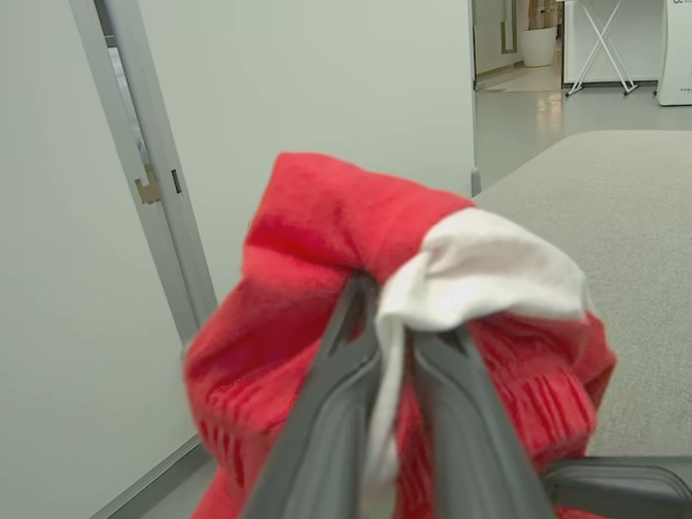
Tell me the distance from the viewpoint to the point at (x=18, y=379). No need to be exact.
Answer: 61 centimeters.
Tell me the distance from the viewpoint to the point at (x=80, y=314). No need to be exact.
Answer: 66 centimeters.
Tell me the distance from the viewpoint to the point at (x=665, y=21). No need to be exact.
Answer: 257 centimeters.
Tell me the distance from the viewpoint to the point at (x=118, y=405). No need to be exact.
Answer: 72 centimeters.
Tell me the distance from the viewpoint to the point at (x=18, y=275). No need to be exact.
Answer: 59 centimeters.
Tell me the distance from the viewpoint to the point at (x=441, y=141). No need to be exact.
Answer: 127 centimeters.
